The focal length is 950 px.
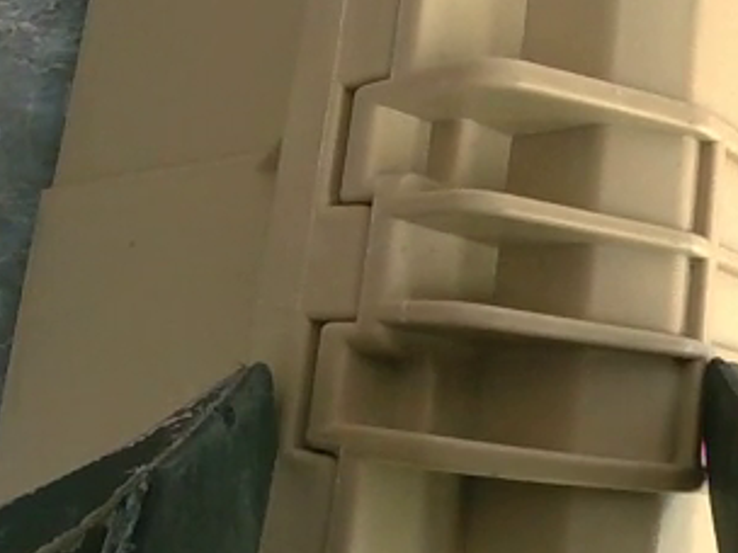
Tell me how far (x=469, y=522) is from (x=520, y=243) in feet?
0.151

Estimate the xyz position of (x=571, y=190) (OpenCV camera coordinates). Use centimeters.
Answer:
(3.2, -1.4, 14.7)

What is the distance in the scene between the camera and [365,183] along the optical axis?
15.0 cm

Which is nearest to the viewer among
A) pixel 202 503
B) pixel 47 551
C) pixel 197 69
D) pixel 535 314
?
pixel 47 551

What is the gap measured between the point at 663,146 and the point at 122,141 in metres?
0.163

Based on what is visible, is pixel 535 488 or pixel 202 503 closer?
pixel 202 503

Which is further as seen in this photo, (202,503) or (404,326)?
(404,326)

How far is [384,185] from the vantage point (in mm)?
146

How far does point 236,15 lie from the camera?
0.771 ft

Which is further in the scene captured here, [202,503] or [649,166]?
[649,166]

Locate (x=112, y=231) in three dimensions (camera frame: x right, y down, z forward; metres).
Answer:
(-0.065, -0.012, 0.257)

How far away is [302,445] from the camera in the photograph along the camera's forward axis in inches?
5.91

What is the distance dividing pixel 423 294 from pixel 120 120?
151 millimetres

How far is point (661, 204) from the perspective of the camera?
0.146 m

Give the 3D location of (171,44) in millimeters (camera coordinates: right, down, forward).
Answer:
(-51, -61, 256)

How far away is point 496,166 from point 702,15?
4.3 centimetres

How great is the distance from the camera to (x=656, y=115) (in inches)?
5.65

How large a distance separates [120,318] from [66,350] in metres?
0.027

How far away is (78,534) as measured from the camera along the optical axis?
3.48 inches

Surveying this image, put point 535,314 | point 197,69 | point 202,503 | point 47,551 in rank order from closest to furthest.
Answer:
point 47,551 → point 202,503 → point 535,314 → point 197,69

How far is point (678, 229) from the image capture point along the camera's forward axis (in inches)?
5.74

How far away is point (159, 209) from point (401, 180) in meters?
0.110

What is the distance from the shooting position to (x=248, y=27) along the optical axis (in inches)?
9.04
